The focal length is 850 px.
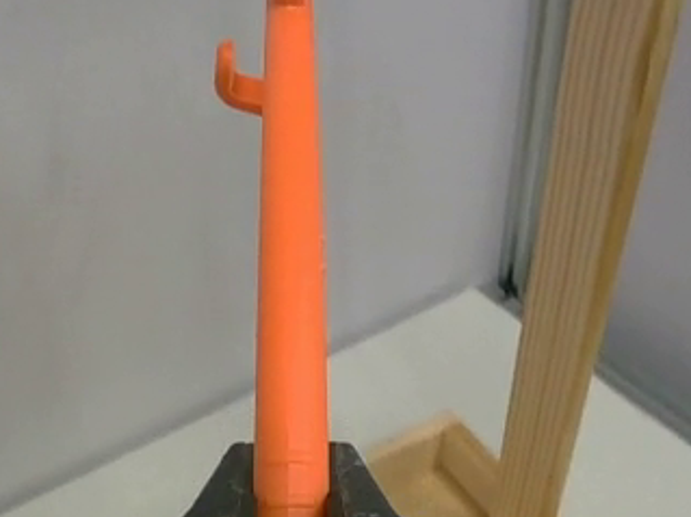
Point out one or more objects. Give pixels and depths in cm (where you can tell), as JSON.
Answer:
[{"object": "hanger", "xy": [291, 273]}, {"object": "rack post", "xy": [611, 208], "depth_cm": 40.5}]

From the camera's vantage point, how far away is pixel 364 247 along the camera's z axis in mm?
794

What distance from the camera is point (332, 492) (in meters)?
0.116

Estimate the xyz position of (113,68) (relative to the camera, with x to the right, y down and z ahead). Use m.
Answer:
(-0.151, -0.123, 0.563)

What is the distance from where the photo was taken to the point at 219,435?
74.0cm

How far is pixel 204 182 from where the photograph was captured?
0.649 metres

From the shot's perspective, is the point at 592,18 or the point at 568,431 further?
the point at 568,431

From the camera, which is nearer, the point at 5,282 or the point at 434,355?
the point at 5,282

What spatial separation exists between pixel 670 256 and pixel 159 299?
0.444 metres

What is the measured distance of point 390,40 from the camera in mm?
694

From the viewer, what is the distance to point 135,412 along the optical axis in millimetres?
717

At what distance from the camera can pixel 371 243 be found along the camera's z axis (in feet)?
2.606

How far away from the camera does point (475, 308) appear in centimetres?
87.6

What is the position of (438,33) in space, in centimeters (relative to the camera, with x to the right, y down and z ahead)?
(7.5, -18.1, 72.1)

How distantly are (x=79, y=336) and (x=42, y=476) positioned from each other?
0.464 ft

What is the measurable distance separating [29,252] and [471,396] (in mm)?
406

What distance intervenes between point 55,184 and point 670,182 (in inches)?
19.56

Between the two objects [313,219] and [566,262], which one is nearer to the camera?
[313,219]
